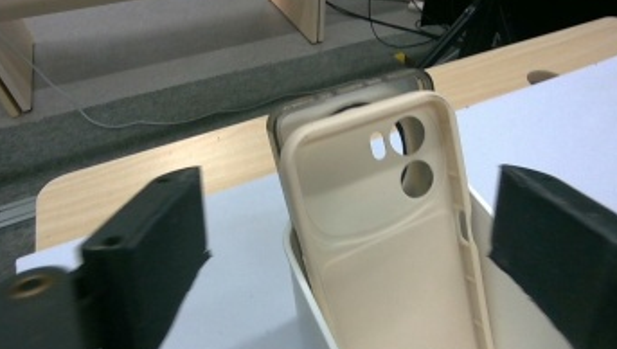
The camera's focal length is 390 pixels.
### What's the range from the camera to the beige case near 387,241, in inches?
The camera is 7.1 inches from the beige case near 387,241.

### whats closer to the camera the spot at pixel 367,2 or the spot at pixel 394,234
Looks like the spot at pixel 394,234.

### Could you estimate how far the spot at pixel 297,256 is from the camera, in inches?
I'd say 6.7 inches.

